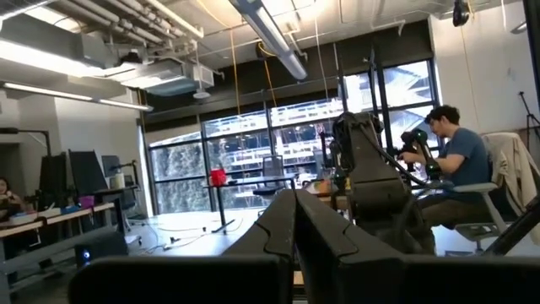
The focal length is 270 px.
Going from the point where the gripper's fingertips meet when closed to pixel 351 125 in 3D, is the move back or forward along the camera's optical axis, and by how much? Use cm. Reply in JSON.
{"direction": "forward", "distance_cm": 35.0}

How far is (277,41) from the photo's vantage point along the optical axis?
3465 millimetres

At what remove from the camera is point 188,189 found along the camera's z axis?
18.550 ft

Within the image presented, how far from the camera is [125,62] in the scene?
402.1 cm

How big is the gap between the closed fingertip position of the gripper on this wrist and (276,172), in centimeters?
496.1

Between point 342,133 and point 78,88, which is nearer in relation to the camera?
point 342,133

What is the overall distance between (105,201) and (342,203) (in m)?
3.41

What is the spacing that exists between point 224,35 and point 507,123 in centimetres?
434.0

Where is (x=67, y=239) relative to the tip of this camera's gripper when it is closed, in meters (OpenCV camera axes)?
(-2.393, 0.968, 3.038)

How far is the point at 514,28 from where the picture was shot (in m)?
3.77

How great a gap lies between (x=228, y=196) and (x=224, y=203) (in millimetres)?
169

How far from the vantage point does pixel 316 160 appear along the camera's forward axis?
16.252ft

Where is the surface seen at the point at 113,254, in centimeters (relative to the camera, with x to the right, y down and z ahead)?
(-197.9, 125.1, 338.8)

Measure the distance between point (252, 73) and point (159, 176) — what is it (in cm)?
294.5

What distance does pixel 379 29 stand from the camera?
4583mm

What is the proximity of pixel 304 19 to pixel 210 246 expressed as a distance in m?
3.63

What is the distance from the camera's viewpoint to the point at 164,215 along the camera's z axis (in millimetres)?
5833

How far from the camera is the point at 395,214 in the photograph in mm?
318

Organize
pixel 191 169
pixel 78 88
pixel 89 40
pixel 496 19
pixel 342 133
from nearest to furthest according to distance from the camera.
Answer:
pixel 342 133 → pixel 89 40 → pixel 496 19 → pixel 78 88 → pixel 191 169

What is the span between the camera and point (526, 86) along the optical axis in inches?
145.44

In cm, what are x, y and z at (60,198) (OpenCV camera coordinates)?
(-273.4, 57.2, 349.6)

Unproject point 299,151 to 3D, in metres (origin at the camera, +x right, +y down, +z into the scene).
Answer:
(0.504, -0.056, 5.033)

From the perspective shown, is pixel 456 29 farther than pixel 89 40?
Yes

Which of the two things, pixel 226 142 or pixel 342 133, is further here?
pixel 226 142

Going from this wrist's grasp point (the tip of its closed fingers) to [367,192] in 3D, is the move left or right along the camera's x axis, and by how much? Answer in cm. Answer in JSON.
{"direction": "right", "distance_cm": 10.7}

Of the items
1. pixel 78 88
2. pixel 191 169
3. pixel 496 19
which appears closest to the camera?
pixel 496 19

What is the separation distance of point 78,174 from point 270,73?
351.7 centimetres
